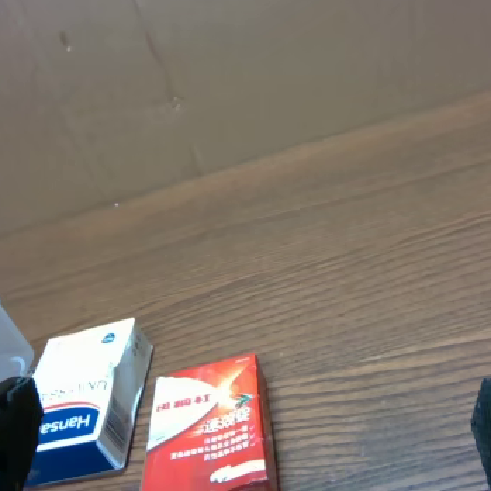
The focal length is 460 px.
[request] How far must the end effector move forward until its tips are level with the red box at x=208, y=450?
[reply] Something like 0.107 m.
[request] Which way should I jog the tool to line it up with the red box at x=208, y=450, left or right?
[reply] Looks like left.
